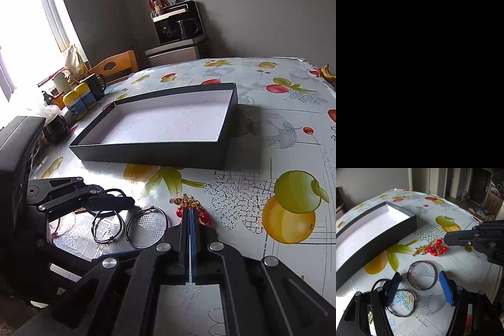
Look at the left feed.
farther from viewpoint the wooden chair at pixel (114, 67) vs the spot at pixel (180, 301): wooden chair at pixel (114, 67)
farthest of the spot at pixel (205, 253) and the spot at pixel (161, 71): spot at pixel (161, 71)
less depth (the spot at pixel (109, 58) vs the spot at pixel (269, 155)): spot at pixel (269, 155)
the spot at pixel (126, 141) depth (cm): 30.3
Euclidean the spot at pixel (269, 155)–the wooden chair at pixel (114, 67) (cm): 98.2
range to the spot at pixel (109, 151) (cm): 25.0
